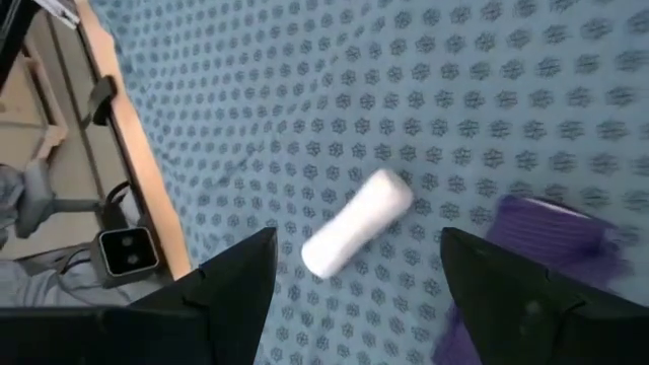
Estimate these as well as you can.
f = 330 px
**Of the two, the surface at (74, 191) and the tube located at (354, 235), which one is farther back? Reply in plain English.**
In this photo, of the surface at (74, 191) and the tube located at (354, 235), the more distant one is the surface at (74, 191).

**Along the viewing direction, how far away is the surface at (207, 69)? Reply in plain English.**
The camera sees the surface at (207, 69) at a depth of 27.7 cm.

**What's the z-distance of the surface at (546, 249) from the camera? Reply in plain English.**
The distance from the camera to the surface at (546, 249) comes out to 13.8 cm.

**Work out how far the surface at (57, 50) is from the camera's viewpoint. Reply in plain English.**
The camera is separated from the surface at (57, 50) by 233.5 cm.

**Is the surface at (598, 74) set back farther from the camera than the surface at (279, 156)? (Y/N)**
N

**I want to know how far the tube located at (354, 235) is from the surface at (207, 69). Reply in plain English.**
The tube located at (354, 235) and the surface at (207, 69) are 19.5 cm apart.

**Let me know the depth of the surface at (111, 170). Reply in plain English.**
Looking through the camera, the surface at (111, 170) is about 195.8 cm away.

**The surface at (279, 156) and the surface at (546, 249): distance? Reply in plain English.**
The distance of the surface at (279, 156) from the surface at (546, 249) is about 16.5 cm.

